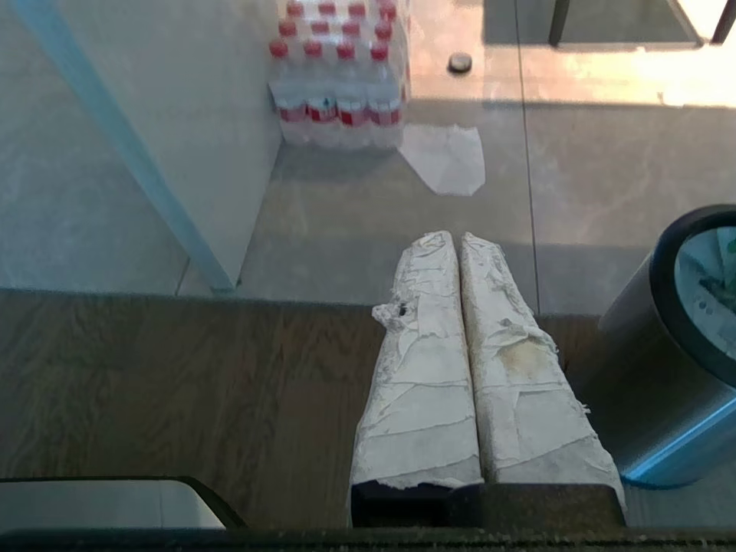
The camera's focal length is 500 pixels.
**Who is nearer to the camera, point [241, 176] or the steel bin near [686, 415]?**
The steel bin near [686, 415].

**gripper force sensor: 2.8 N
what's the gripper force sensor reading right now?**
the gripper force sensor reads 2.8 N.

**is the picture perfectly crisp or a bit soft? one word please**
soft

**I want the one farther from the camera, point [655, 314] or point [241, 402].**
Point [241, 402].

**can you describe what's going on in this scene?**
a gripper with two fingers wrapped in worn white tape is pointing out over a floor that's part dark wood and part grey tile. ahead of it there's a pack of clear bottles with red caps, a scrap of white paper and a small dark round object. a metallic bin with a dark rim stands on the right.

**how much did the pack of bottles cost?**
i can't tell the price of the bottles from a photo.

